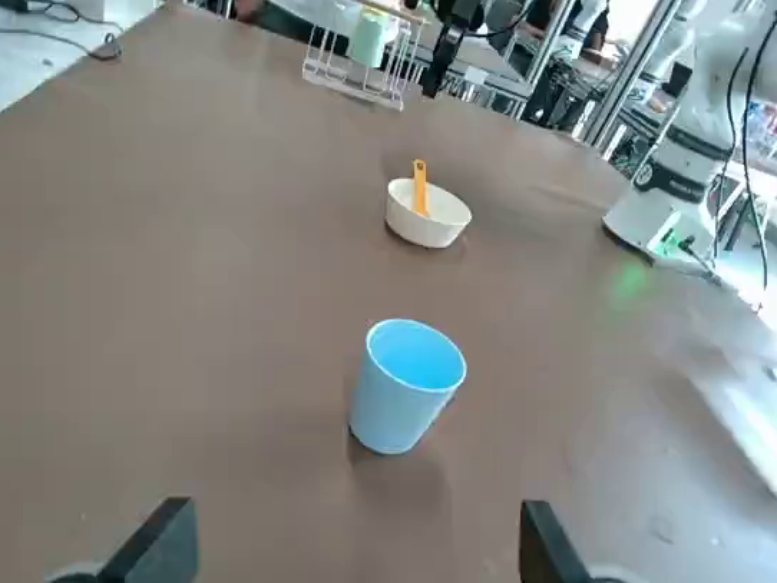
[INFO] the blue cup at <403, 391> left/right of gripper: right
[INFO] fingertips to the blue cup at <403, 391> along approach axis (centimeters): 22
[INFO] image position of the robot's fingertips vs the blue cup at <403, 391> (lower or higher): lower
